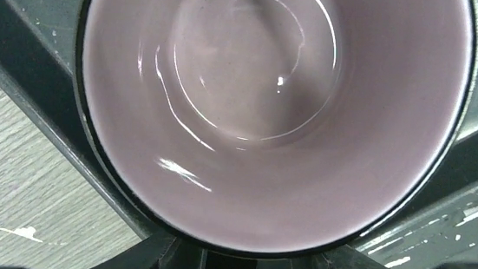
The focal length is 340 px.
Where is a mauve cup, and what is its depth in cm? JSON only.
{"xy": [270, 107], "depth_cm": 13.7}
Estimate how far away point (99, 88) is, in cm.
8.2
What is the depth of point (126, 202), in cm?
15.0
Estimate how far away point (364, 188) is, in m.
0.092
